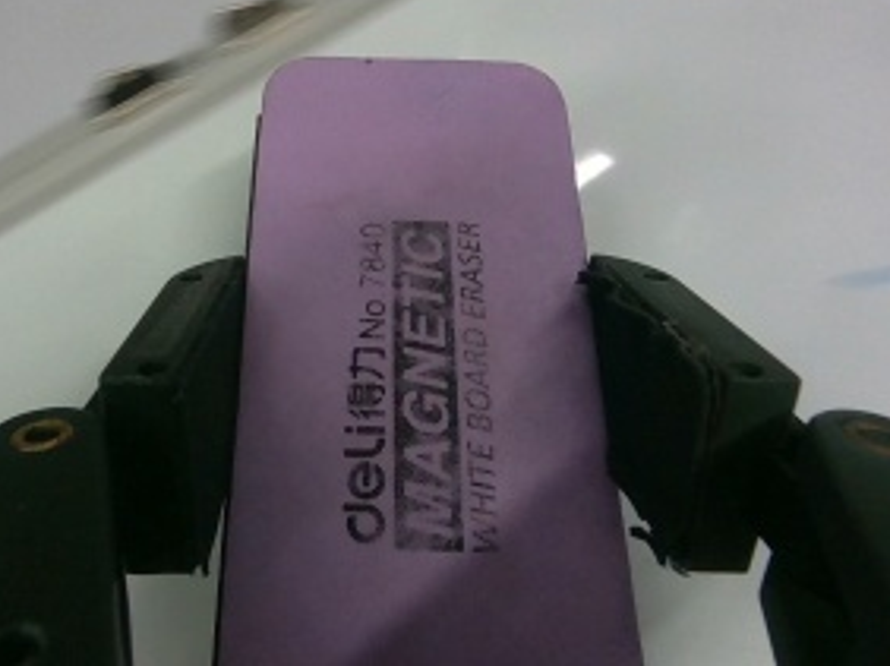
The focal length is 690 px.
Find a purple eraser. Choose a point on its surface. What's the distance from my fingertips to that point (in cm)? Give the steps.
Where the fingertips would meet: at (408, 333), depth ≈ 11.4 cm
Purple eraser: at (427, 531), depth ≈ 7.7 cm
Ahead = object depth - fingertip depth = 7.7 - 11.4 = -3.7 cm
Right of the fingertips ≈ -0.1 cm
Down from the fingertips ≈ 2.0 cm
Straight-line distance = sqrt(ahead^2 + right^2 + down^2) = sqrt((-3.7)^2 + (-0.1)^2 + 2.0^2) = 4.2 cm
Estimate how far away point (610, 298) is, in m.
0.084
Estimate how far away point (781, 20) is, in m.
0.150
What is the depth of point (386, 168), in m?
0.098
